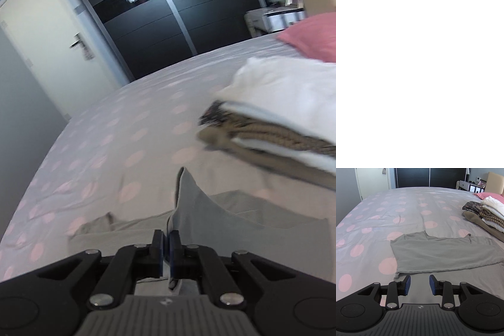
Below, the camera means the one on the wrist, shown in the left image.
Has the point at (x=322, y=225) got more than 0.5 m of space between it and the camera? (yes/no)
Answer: no
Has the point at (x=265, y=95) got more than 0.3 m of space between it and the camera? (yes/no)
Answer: yes
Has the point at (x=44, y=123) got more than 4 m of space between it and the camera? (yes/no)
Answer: no
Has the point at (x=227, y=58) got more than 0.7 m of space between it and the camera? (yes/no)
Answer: yes
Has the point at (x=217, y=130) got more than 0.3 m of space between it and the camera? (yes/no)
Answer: yes
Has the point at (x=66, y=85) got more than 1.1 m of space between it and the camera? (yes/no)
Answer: yes
